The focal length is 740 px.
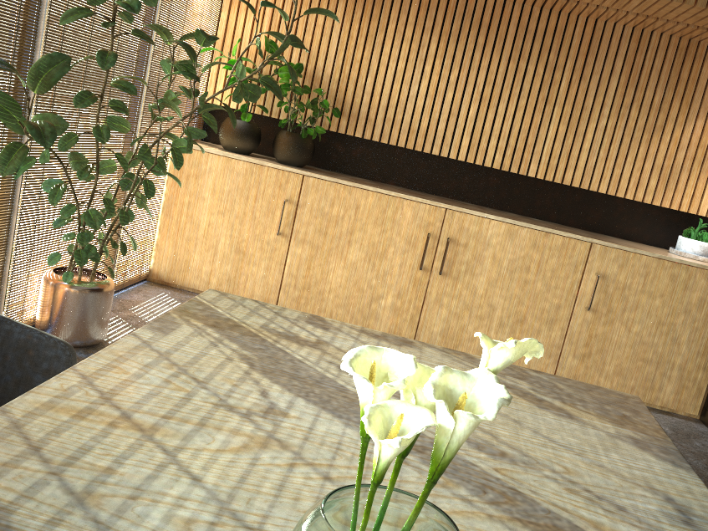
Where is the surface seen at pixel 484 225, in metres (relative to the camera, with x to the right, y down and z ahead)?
(1.08, -0.33, 6.14)

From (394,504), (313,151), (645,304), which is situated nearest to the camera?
(394,504)

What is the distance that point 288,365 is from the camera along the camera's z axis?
241 cm

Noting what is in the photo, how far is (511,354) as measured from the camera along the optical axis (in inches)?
43.4

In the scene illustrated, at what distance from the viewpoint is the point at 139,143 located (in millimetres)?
5187

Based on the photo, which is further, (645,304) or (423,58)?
(423,58)

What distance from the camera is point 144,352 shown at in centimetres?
224

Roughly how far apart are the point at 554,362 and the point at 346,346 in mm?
3925

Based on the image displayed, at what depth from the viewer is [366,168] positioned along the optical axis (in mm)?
7005

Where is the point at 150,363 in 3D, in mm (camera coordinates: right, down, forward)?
(-590, 284, 2161)

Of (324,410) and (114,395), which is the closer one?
(114,395)

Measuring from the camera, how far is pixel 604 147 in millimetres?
6499

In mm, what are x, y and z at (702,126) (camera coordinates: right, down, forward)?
(3011, -1199, 6368)

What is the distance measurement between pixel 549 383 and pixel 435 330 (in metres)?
3.47

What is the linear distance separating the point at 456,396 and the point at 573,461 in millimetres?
1242

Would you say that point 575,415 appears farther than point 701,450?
No

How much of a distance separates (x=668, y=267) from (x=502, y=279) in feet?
4.36

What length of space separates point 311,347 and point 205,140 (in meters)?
4.93

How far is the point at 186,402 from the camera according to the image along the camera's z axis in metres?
1.94

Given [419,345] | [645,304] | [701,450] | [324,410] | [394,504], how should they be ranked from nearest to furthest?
[394,504] < [324,410] < [419,345] < [701,450] < [645,304]

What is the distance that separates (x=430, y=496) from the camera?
1.73 meters

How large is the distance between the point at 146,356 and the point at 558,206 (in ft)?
17.4

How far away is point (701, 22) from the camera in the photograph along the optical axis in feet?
18.4
